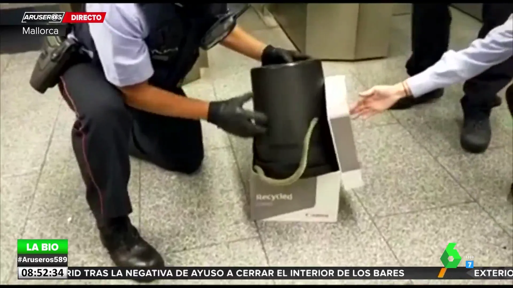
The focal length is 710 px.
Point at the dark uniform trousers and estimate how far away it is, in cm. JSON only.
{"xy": [122, 140], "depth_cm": 216.2}
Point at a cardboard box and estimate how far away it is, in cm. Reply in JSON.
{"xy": [317, 187], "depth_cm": 234.3}
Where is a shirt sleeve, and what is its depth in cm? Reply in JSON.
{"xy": [121, 44], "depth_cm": 203.7}
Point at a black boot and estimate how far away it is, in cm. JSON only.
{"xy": [128, 245], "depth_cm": 229.6}
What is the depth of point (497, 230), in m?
2.389
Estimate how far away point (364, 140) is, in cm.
290.4
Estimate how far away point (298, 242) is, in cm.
238.3
